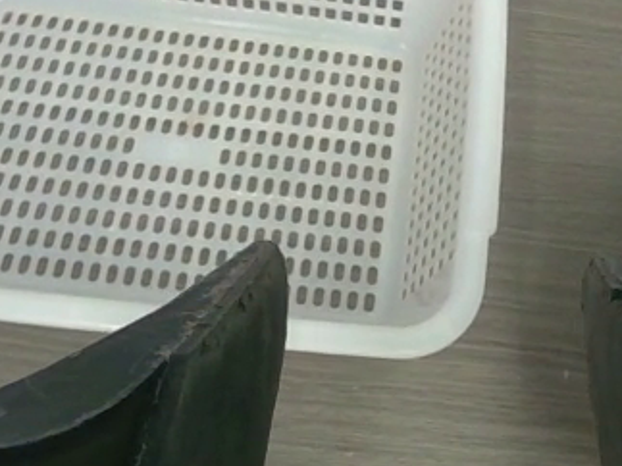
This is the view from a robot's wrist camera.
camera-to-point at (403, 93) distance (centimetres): 52
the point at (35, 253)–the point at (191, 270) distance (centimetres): 9
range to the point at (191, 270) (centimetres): 48
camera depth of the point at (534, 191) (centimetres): 50
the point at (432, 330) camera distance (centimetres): 36
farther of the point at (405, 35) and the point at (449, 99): point at (405, 35)
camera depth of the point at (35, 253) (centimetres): 49
